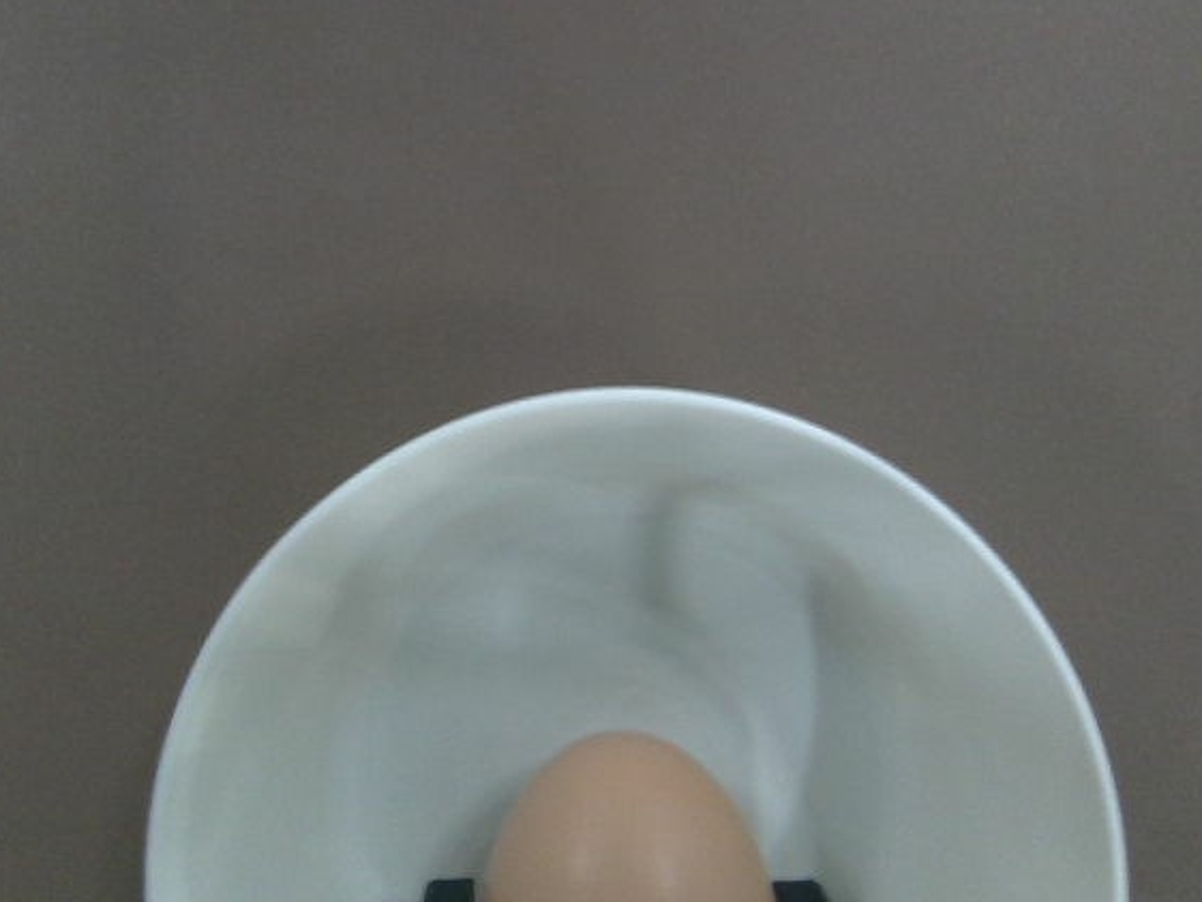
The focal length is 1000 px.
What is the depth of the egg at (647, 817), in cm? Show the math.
Real size ≈ 3.5 cm
Edge pixels: (506, 817), (742, 817)
Size in the image = 742 − 506 = 236 px
Depth = focal length × real size ÷ size in the image = 1000 × 3.5 ÷ 236 = 14.8 cm
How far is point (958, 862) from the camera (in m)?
0.138
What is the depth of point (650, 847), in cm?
13.7
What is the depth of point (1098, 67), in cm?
17.8
